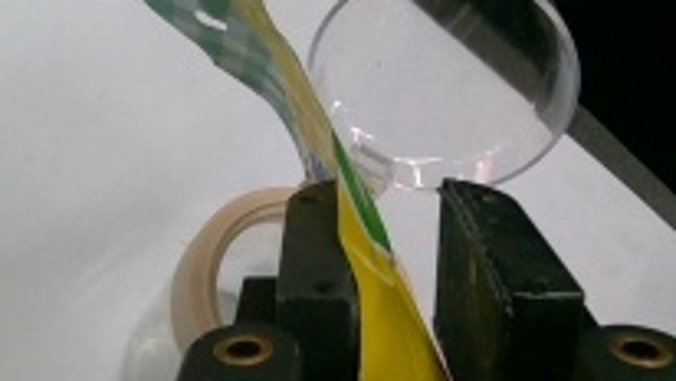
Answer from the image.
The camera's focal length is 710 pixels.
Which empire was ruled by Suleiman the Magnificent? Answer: Suleiman the Magnificent ruled the Ottoman Empire.
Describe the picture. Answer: Black gripper jaws are on either side of a thin yellow and green packet, with a beige tape roll and a clear round plastic item on a white surface beyond.
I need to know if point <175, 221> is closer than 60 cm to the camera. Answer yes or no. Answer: yes
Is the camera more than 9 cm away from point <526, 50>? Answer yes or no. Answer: yes
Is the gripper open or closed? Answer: It's open.
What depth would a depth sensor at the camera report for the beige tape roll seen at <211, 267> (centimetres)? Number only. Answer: 21.1
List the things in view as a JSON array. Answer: ["black gripper jaws", "yellow and green packet", "beige tape roll", "clear round plastic item", "white surface"]
